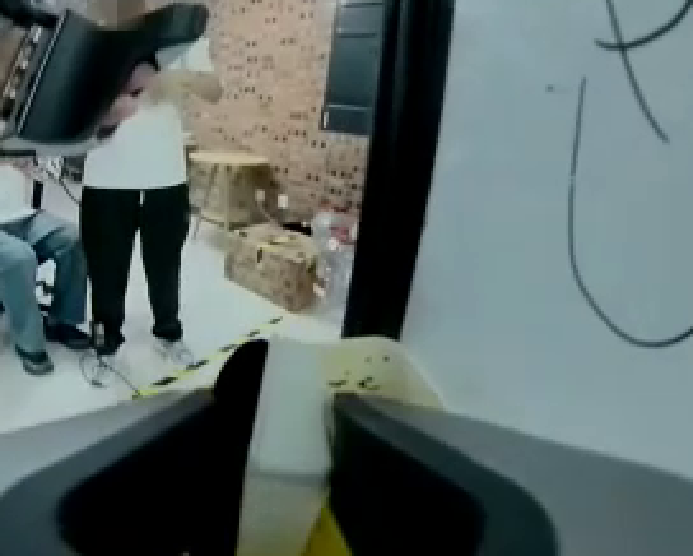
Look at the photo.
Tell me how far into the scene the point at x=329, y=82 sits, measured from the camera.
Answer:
1.55 m
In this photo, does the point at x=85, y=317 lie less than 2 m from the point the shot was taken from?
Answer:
yes
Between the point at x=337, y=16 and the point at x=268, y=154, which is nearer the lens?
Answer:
the point at x=337, y=16
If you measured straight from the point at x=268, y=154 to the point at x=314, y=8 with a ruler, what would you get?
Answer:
1.09 m
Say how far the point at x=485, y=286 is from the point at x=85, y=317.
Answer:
1.84 m
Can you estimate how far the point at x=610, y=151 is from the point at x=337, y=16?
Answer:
1.77 m
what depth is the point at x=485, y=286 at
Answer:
0.14 m
